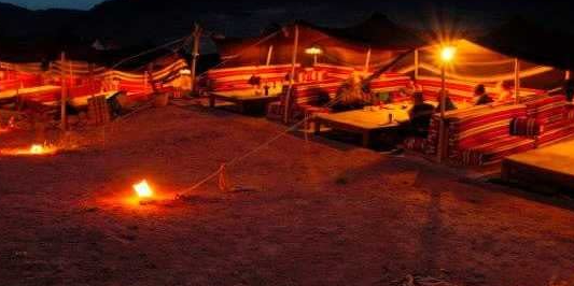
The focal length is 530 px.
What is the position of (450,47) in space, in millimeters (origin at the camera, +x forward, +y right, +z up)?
(10883, 3368, 1961)

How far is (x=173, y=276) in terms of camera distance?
5.83 meters

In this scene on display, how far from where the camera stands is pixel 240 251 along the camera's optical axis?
21.7 feet

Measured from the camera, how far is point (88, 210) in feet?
26.4

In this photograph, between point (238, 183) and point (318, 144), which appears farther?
point (318, 144)

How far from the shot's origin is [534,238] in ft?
23.5

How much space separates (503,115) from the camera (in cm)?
1173

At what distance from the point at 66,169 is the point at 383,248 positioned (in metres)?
6.89

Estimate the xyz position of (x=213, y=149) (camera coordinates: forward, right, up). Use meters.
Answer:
(12.42, -1.70, -0.16)

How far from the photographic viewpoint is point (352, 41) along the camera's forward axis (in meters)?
13.7

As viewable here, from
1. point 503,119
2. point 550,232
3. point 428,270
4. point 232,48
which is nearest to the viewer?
point 428,270

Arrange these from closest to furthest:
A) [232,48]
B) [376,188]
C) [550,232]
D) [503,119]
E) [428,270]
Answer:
[428,270], [550,232], [376,188], [503,119], [232,48]

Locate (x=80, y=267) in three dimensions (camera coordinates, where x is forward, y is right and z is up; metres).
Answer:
(5.96, -2.30, -1.38)

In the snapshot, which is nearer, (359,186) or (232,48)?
(359,186)

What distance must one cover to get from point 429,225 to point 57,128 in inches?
470

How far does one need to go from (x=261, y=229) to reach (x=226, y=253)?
0.94 meters

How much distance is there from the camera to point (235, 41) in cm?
1767

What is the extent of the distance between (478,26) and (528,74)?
61989 millimetres

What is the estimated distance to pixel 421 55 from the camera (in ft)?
56.4

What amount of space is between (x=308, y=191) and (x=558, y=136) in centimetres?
723

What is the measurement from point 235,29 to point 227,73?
56.5m

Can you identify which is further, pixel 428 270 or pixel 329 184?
pixel 329 184

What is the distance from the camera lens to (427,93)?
16.8m
